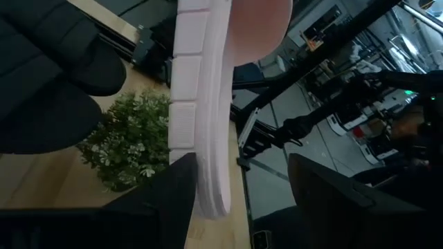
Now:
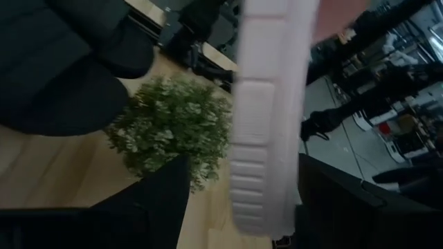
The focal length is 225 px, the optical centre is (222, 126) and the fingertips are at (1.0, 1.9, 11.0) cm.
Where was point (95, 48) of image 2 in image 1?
[66, 69]
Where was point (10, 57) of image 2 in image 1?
out of view
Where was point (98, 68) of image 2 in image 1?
[70, 89]
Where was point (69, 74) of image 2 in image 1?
[41, 94]
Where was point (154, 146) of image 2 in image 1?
[128, 159]
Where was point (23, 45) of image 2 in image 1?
out of view
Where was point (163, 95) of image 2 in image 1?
[134, 111]
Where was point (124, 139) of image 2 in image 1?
[98, 154]
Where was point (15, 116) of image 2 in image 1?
out of view
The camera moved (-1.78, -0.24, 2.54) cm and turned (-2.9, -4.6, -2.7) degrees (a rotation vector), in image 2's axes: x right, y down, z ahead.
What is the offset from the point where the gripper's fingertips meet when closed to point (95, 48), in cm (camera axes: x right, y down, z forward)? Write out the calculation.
In image 1: (66, 69)
Lens distortion: small
Corrected for the turn = (66, 69) rotated by (2.9, 4.6, 2.7) degrees = (92, 53)
Disparity in y = 53 − 48 = 5 px, too small to triangulate
Depth by eye ≈ 26.3 cm
Right of the camera ≈ -15.1 cm
Down from the camera ≈ -9.3 cm
Offset = (right, down, depth) − fingertips = (-15.1, -9.3, 26.3) − (1.0, 1.9, 11.0) = (-16.1, -11.2, 15.3) cm
Would closing now pinch that exact spot? no
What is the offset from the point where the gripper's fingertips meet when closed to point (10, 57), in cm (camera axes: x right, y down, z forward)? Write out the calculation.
In image 1: out of view, so can't triangulate
Depth by eye ≈ 18.3 cm
Right of the camera ≈ -17.5 cm
Down from the camera ≈ -5.7 cm
Offset = (right, down, depth) − fingertips = (-17.5, -5.7, 18.3) − (1.0, 1.9, 11.0) = (-18.5, -7.6, 7.3) cm
Would closing now pinch that exact spot? no
